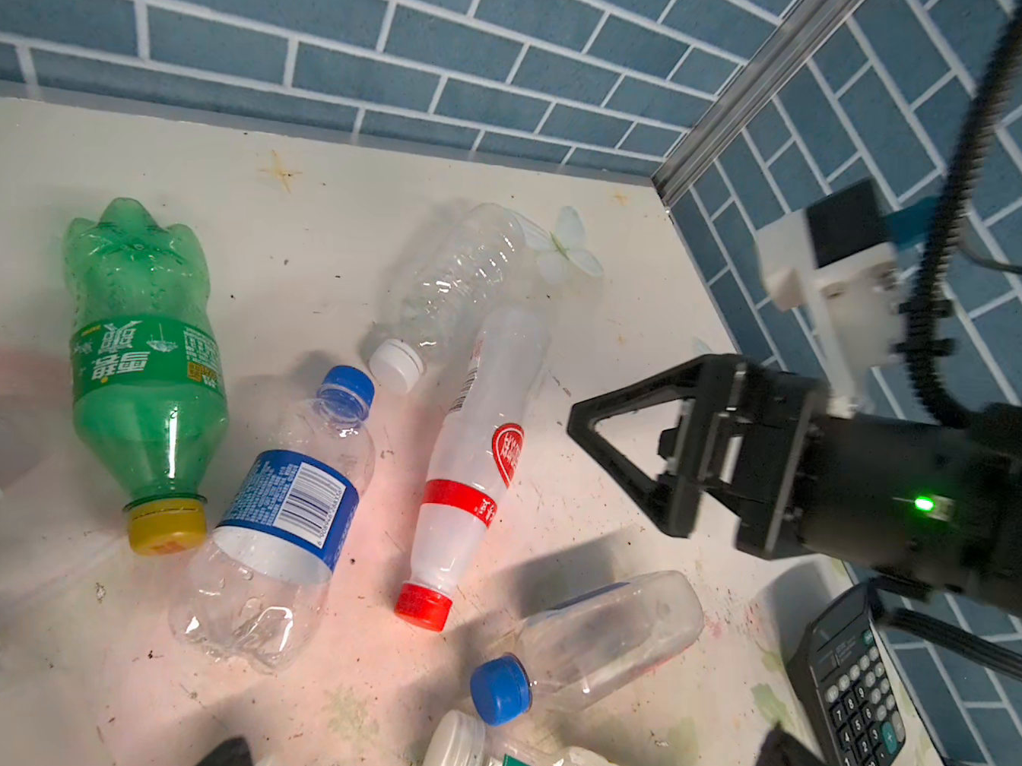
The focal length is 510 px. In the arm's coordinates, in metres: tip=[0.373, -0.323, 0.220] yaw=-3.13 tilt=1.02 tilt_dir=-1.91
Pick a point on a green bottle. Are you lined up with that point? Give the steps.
Green bottle: at (144, 359)
Where the gripper would land if it went straight down: (292, 746)
Gap right in the picture ≈ -0.099 m
Gap up in the picture ≈ 0.144 m
Picture right, in the arm's axes = (cos(yaw), sin(yaw)) = (cos(-3.13), sin(-3.13)) = (-1.000, -0.012)
Picture up, in the arm's axes = (-sin(yaw), cos(yaw)) = (0.012, -1.000)
Move = gap right × picture right + gap up × picture up = -0.099 × (-1.000, -0.012) + 0.144 × (0.012, -1.000) = (0.101, -0.143) m
Target = tip + move = (0.373, -0.323) + (0.101, -0.143) = (0.474, -0.466) m
Distance to move = √(0.101² + (-0.143)²) = 0.175 m
Lined up (within 0.02 m)? 0.175 ≥ 0.02, so no
